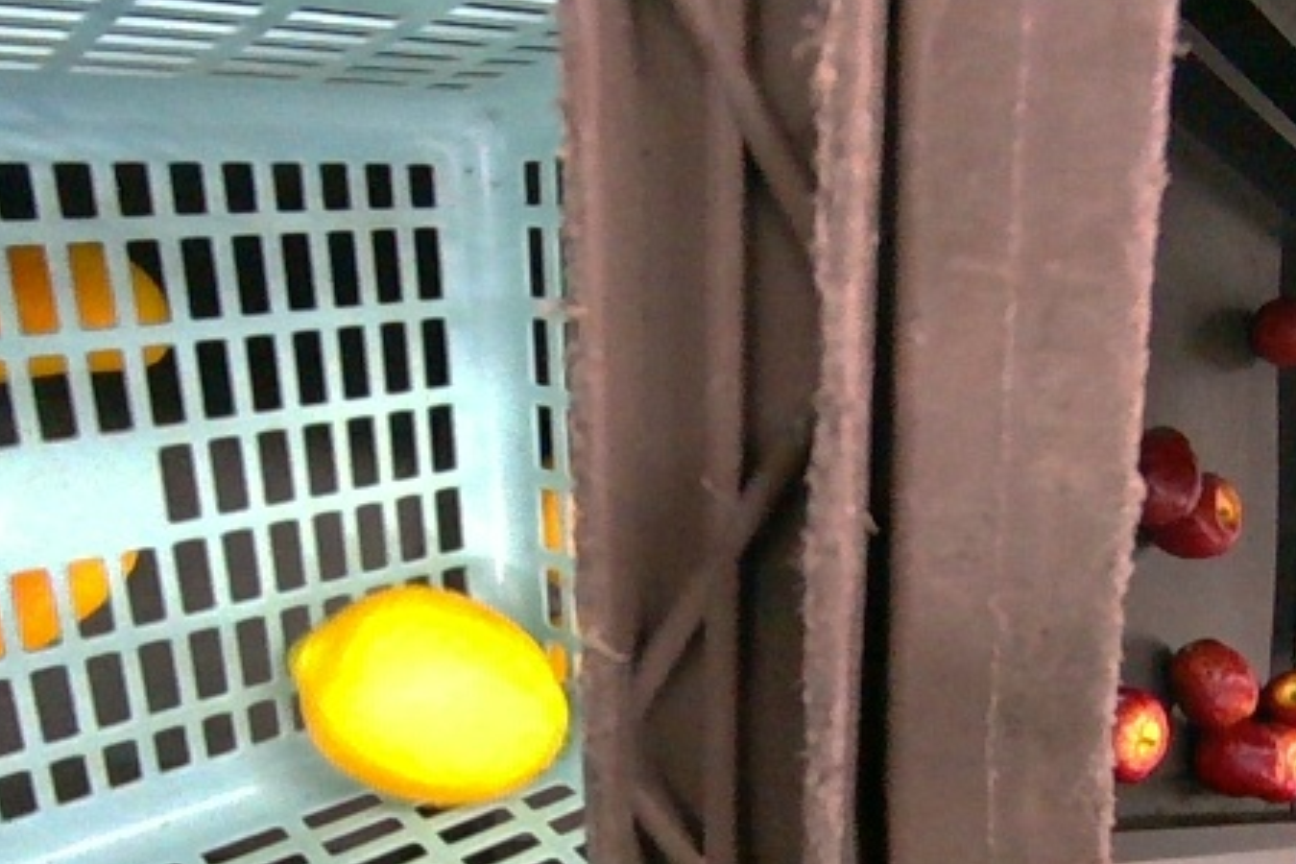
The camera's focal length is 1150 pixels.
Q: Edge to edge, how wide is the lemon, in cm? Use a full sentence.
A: The breadth of the lemon is about 6.9 centimetres.
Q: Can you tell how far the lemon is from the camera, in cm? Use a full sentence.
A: The camera is separated from the lemon by 32.8 centimetres.
